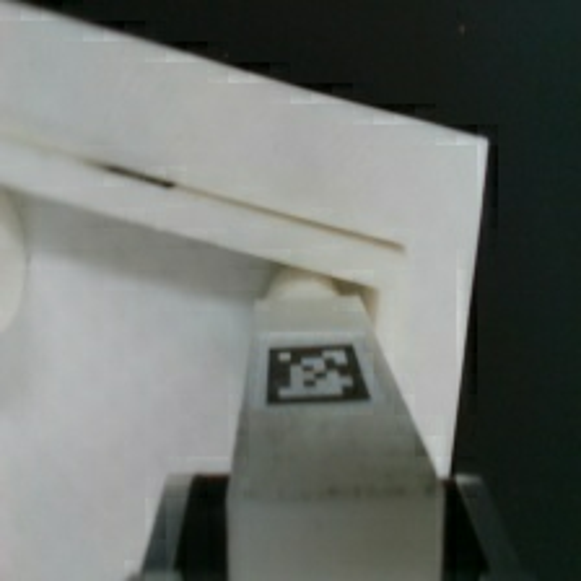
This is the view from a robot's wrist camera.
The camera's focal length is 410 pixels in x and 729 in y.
In this image, the depth of the surface at (x=335, y=198) is roughly 0.114 m.
The surface at (x=92, y=385) sits 0.148 m from the camera.
Between the surface at (x=260, y=250) and the surface at (x=42, y=206), the lens is nearest to the surface at (x=260, y=250).
Looking through the camera, the surface at (x=193, y=338) is about 0.146 m away.
The distance between the lens and the surface at (x=322, y=159) is 0.113 m.
Relative to the camera, the surface at (x=372, y=81) sits at a depth of 0.139 m.
The actual distance between the surface at (x=372, y=81) and the surface at (x=193, y=338) is close to 0.080 m.
